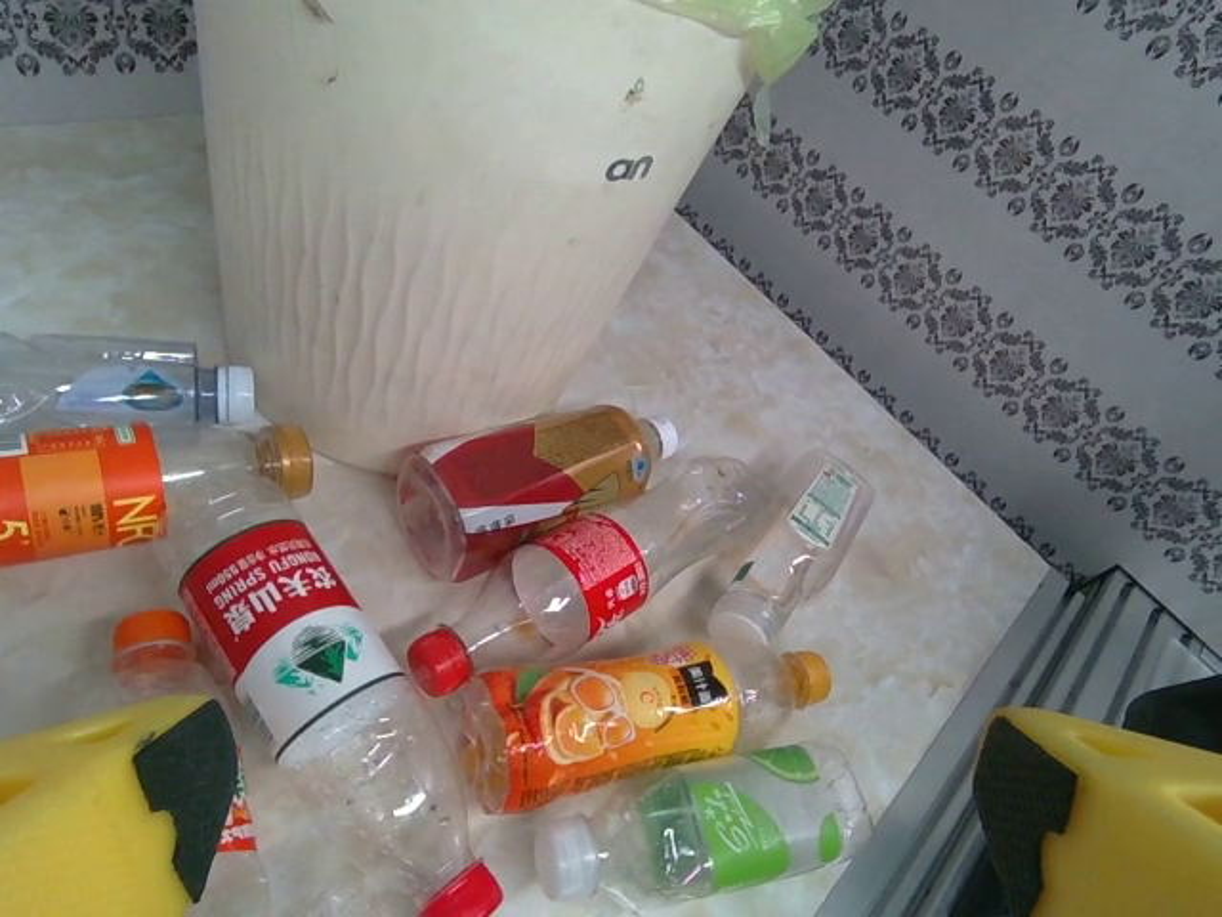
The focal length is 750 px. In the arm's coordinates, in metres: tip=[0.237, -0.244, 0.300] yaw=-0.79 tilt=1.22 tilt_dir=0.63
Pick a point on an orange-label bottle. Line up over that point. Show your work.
Orange-label bottle: at (83, 491)
Where the gripper would land: below the picture
Offset right in the picture ≈ -0.154 m
Offset up in the picture ≈ 0.169 m
Picture right, in the arm's axes = (cos(yaw), sin(yaw)) = (cos(-0.79), sin(-0.79)) = (0.704, -0.710)
Picture up, in the arm's axes = (-sin(yaw), cos(yaw)) = (0.710, 0.704)
Move = offset right · picture right + offset up · picture up = -0.154 · (0.704, -0.710) + 0.169 · (0.710, 0.704) = (0.012, 0.228) m
Target = tip + move = (0.237, -0.244) + (0.012, 0.228) = (0.249, -0.016) m
Length of the move = √(0.012² + 0.228²) = 0.228 m
Lined up already (within 0.02 m)? 0.228 ≥ 0.02, so no
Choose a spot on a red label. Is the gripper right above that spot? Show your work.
Red label: at (592, 545)
Where the gripper would land: below the picture
Offset right in the picture ≈ 0.080 m
Offset up in the picture ≈ 0.196 m
Picture right, in the arm's axes = (cos(yaw), sin(yaw)) = (cos(-0.79), sin(-0.79)) = (0.704, -0.710)
Picture up, in the arm's axes = (-sin(yaw), cos(yaw)) = (0.710, 0.704)
Move = offset right · picture right + offset up · picture up = 0.080 · (0.704, -0.710) + 0.196 · (0.710, 0.704) = (0.195, 0.081) m
Target = tip + move = (0.237, -0.244) + (0.195, 0.081) = (0.432, -0.163) m
Length of the move = √(0.195² + 0.081²) = 0.211 m
Lined up (within 0.02 m)? 0.211 ≥ 0.02, so no
